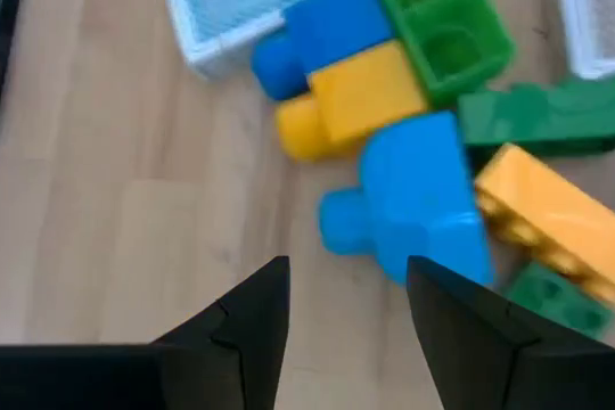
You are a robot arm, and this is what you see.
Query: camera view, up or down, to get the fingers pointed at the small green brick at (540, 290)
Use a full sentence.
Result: In the wrist camera frame, the gripper points at the small green brick at (540, 290) by going down.
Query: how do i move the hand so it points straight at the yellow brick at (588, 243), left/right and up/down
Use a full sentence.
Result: Relative to where the gripper currently aims, the yellow brick at (588, 243) lies 8.0 cm to the right and 0.3 cm up.
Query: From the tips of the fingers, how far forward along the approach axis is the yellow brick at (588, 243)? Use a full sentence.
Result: Projected onto the approach axis, the distance from the fingertips to the yellow brick at (588, 243) comes to 1.2 cm.
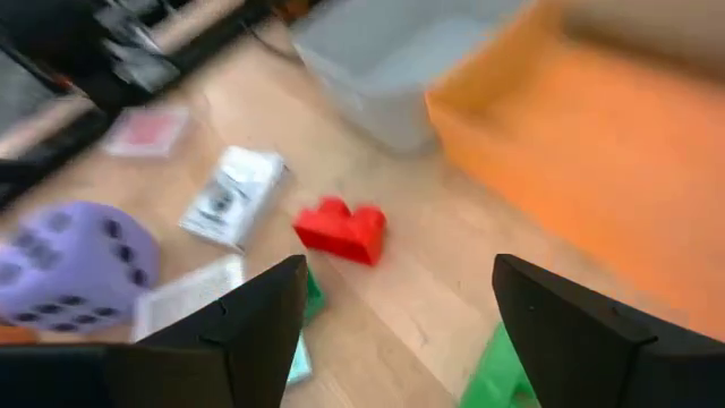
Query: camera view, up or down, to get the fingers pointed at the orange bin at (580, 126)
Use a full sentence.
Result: In the wrist camera frame, the gripper points at the orange bin at (580, 126) by going up.
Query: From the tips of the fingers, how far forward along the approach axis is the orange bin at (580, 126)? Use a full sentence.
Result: Projected onto the approach axis, the distance from the fingertips to the orange bin at (580, 126) comes to 19.3 cm.
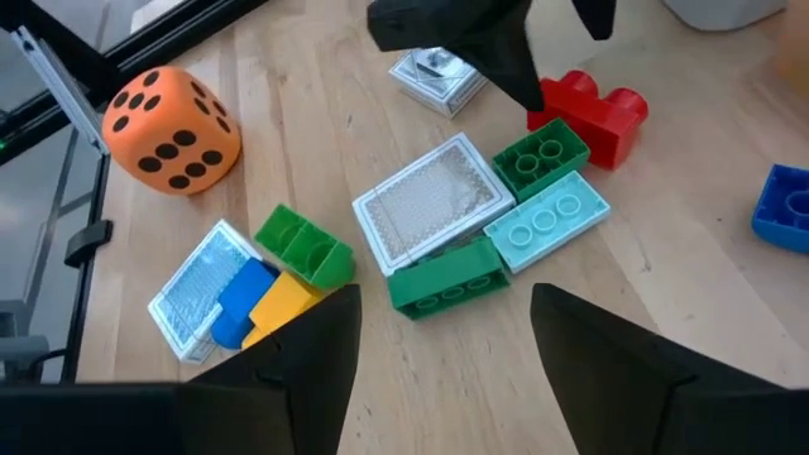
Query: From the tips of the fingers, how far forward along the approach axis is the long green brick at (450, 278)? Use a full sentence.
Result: Projected onto the approach axis, the distance from the fingertips to the long green brick at (450, 278) comes to 10.0 cm.
